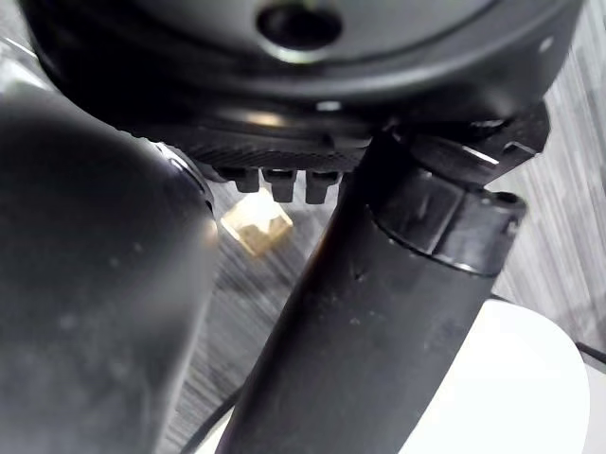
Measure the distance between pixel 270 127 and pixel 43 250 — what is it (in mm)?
82

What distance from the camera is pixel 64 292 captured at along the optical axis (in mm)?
84

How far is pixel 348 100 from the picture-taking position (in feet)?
0.159

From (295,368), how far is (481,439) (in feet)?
1.908

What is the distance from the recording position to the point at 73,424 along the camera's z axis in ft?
0.242

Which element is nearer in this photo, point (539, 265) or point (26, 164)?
point (26, 164)

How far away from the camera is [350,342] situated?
58 mm

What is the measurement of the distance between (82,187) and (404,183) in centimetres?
11.6

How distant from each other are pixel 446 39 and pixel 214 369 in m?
0.806

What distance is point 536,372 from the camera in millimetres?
463

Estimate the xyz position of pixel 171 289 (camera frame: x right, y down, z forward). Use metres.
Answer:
(-0.061, 0.020, 0.123)

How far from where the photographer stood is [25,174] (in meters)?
0.094

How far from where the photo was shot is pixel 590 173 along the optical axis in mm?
944

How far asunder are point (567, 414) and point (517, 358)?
0.239m

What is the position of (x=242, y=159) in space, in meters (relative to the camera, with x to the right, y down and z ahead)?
(-0.020, -0.024, 0.082)

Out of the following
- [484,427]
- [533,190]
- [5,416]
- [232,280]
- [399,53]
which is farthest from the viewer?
[533,190]

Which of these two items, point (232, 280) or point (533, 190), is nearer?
point (232, 280)

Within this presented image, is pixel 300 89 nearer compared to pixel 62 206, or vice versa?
pixel 300 89

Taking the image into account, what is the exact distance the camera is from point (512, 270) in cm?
94.8

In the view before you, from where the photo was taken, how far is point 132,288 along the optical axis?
0.104 metres

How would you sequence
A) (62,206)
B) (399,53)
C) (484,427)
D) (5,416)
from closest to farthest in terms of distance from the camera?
1. (399,53)
2. (5,416)
3. (62,206)
4. (484,427)

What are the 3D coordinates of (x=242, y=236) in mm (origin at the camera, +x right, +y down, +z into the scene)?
(-164, -14, 656)

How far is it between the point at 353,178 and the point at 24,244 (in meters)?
0.096
